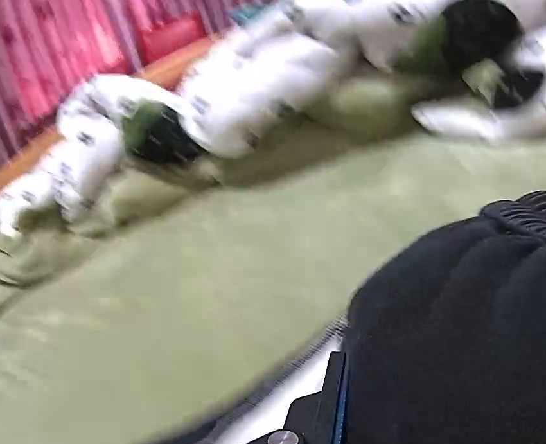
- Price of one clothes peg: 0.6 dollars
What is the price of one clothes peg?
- One clothes peg costs 0.6 dollars.
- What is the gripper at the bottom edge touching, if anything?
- It appears to be against the black fabric item.
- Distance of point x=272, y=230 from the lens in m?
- About 0.515 metres.
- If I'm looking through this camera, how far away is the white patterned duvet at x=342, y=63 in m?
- Its depth is about 0.571 metres.
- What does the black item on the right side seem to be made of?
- It seems to be made of soft fabric.
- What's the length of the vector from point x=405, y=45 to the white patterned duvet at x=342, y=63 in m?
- approx 0.101 metres
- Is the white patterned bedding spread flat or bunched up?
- Bunched up
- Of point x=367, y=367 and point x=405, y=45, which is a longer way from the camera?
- Probably point x=405, y=45.
